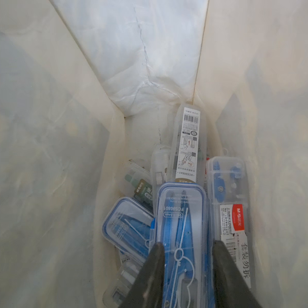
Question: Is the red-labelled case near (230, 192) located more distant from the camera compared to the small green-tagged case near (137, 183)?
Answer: No

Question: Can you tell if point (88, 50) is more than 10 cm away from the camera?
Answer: Yes

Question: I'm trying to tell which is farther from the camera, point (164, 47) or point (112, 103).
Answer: Point (112, 103)

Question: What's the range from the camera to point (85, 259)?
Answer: Roughly 19.8 cm

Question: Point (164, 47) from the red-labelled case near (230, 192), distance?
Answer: Roughly 16.2 cm

